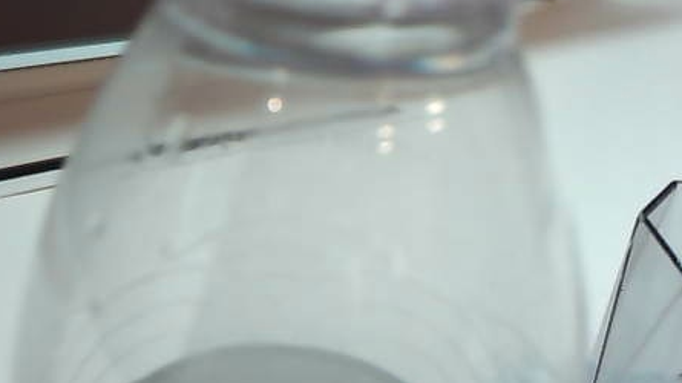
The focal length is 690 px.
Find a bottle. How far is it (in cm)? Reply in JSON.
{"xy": [304, 262], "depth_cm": 35.7}
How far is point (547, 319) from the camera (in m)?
0.328
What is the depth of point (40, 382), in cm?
26.9
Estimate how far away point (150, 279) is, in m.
0.328
